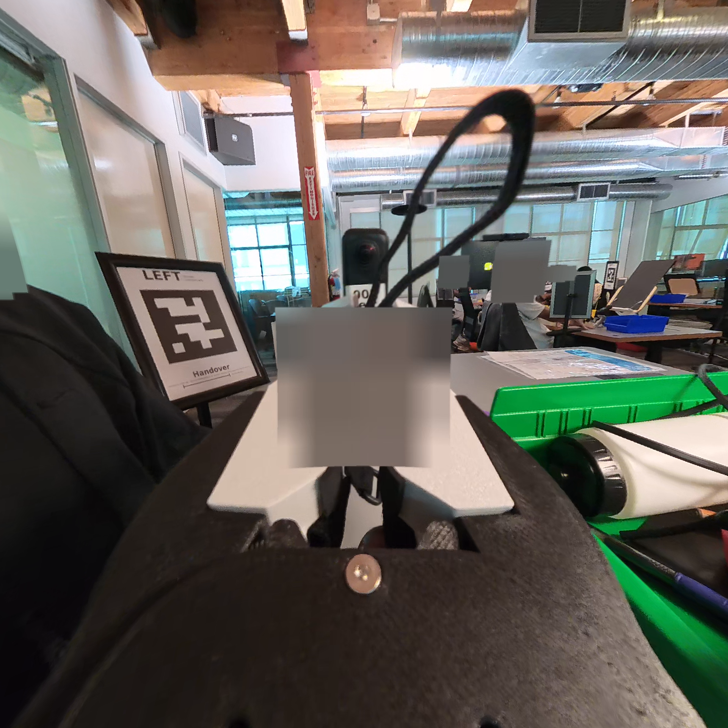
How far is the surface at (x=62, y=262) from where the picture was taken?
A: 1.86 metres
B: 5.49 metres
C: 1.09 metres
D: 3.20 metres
A: 1.86 metres

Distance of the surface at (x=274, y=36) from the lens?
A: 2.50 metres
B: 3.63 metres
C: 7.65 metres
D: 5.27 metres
A: 2.50 metres

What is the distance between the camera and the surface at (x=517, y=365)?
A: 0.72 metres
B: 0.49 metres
A: 0.72 metres

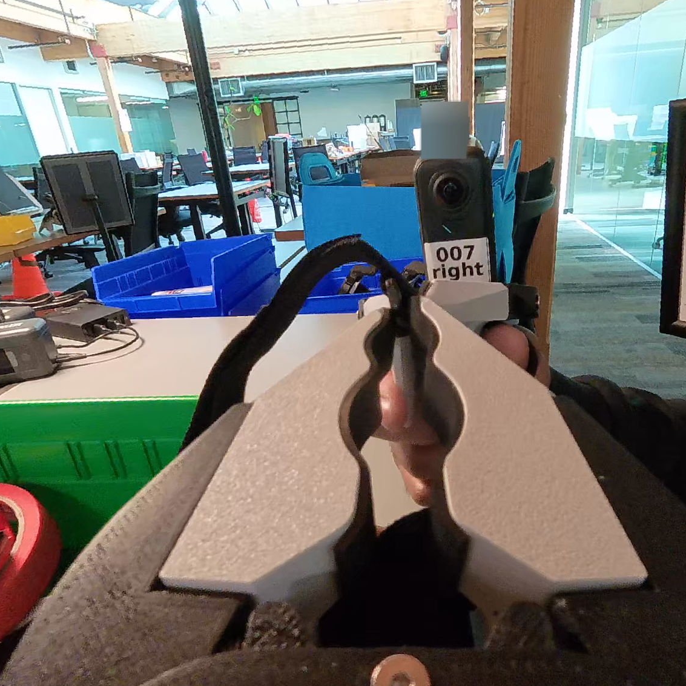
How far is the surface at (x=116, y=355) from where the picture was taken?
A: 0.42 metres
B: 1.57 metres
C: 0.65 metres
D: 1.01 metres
C: 0.65 metres

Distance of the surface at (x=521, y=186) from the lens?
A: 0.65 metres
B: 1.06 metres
B: 1.06 metres

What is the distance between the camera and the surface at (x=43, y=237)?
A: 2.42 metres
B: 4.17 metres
A: 2.42 metres

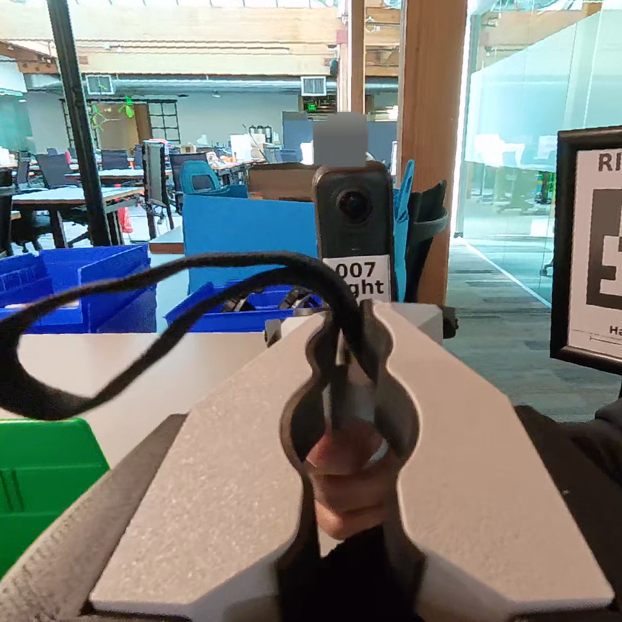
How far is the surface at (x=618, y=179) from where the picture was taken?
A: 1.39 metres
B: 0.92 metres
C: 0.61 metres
C: 0.61 metres

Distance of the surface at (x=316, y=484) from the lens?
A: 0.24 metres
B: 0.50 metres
A: 0.24 metres

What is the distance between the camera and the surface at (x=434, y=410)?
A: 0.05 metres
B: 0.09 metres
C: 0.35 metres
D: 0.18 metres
B: 0.09 metres

